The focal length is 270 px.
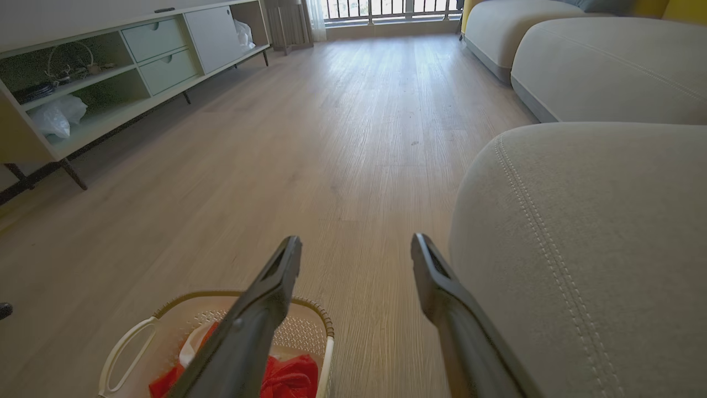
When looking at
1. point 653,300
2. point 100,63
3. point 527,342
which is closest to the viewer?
point 653,300

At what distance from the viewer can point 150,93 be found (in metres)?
1.299

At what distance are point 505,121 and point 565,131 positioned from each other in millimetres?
938

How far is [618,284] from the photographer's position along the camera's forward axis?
0.187 m

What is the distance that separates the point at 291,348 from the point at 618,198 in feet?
1.515

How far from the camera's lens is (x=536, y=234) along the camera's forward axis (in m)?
0.256

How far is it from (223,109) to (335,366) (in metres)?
1.621

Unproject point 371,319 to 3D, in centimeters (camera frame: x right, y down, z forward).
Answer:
(3.7, 24.4, 55.2)

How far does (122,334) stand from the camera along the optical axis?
1.866ft

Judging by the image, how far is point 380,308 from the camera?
0.570m

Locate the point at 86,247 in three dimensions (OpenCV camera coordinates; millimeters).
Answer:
(-809, 148, 804)

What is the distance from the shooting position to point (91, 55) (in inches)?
45.67

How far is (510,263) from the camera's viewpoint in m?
0.274

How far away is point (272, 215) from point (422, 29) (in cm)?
294.8

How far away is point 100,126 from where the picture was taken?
1089 mm

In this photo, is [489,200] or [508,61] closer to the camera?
[489,200]
